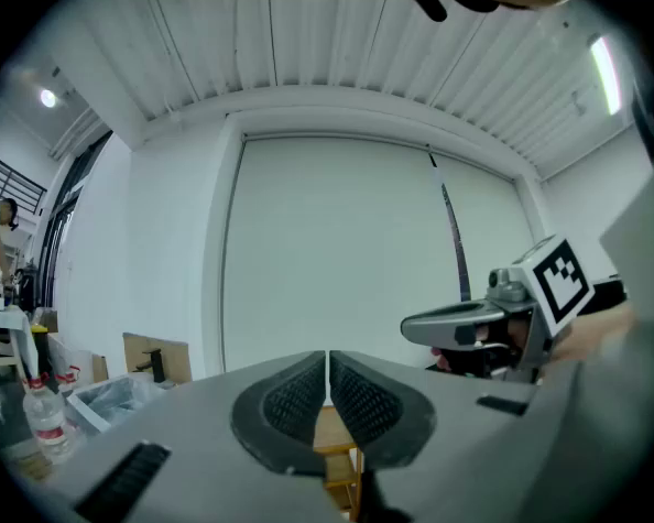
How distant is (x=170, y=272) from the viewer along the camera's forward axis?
0.727 metres

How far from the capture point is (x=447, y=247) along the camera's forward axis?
1.172 meters

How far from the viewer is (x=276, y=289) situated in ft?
3.101

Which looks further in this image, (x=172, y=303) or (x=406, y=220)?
(x=406, y=220)

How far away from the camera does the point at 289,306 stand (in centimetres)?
93.0

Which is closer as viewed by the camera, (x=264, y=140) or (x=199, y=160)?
(x=199, y=160)

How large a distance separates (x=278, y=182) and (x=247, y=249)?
545mm

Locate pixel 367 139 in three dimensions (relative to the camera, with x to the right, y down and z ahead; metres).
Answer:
(0.375, -1.134, 1.324)

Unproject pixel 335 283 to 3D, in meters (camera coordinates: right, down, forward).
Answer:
(0.050, 0.134, 0.999)

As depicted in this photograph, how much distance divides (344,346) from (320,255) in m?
0.569

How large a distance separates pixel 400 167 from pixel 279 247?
1232 millimetres

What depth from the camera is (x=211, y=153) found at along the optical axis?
0.942 metres

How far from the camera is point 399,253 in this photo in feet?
3.612

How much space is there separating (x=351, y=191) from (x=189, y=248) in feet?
3.688

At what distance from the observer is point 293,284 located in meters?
0.964

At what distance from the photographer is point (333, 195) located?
114.1cm

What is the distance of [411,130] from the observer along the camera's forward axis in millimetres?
1235

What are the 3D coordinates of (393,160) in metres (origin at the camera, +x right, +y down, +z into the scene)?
(0.598, -0.911, 1.308)

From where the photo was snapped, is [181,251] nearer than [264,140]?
Yes

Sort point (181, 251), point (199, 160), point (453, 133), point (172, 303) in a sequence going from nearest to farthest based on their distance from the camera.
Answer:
point (172, 303), point (181, 251), point (199, 160), point (453, 133)

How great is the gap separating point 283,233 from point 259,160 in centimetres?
70.8

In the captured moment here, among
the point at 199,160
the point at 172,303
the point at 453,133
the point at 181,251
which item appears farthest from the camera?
the point at 453,133

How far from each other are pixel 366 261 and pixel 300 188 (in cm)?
68.9
